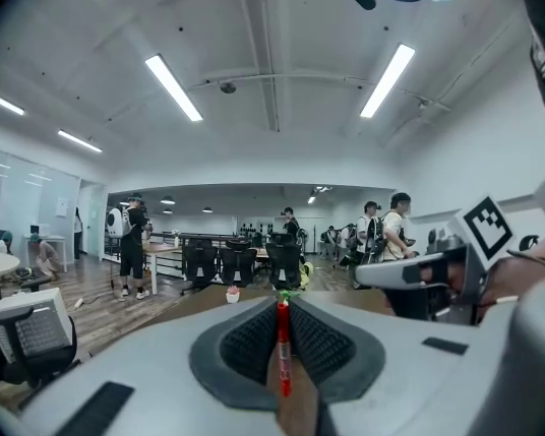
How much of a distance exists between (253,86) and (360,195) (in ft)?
13.983

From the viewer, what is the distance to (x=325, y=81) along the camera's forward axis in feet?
6.087

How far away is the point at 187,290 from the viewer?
2.411 metres

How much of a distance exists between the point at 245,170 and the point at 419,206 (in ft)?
11.981

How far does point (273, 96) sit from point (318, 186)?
6.431ft

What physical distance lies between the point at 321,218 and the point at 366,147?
2.538 meters

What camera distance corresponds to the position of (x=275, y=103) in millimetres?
2384

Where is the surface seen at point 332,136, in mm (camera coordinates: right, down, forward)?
(1354, -1852, 3074)

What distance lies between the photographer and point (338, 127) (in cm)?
294.3

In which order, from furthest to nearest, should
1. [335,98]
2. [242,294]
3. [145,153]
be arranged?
[145,153] > [335,98] > [242,294]

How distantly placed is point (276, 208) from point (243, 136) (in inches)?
96.65

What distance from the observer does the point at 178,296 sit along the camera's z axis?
222.9 cm

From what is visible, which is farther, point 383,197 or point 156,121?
point 383,197

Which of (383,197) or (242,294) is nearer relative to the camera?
(242,294)

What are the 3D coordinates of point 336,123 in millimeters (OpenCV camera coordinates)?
(1349, -2047, 2830)

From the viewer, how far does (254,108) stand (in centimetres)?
269.6

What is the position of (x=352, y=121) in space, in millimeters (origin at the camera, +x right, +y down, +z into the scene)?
(1581, -1951, 2544)

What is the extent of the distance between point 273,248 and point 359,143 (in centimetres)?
302.8

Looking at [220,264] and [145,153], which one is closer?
[220,264]

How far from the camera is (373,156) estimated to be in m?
2.915

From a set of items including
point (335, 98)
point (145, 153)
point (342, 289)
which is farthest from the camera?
point (145, 153)

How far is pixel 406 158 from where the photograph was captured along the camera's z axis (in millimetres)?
2500

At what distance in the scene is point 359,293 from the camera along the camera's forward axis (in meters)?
0.807
